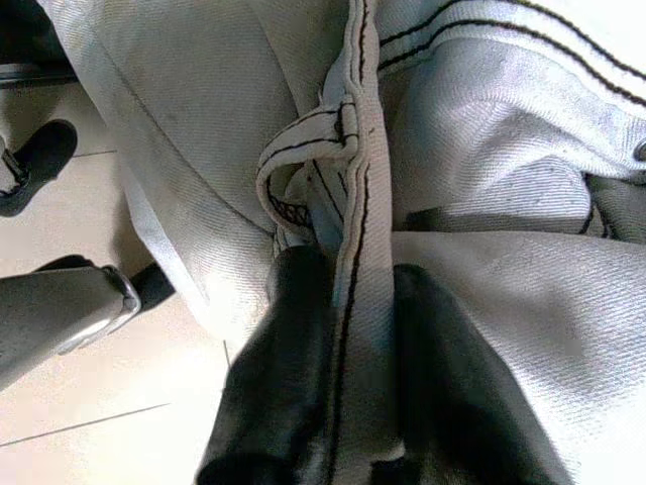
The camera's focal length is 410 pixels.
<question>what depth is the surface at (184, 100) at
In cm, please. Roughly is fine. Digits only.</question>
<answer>12</answer>
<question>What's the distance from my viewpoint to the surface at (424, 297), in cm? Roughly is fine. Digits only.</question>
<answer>7</answer>
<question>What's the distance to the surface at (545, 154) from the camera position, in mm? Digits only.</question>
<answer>94</answer>
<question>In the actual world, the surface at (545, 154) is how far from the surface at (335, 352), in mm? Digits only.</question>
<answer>68</answer>
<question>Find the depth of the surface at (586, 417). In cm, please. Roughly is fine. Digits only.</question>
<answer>8</answer>
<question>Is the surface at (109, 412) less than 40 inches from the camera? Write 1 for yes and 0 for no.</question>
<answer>1</answer>
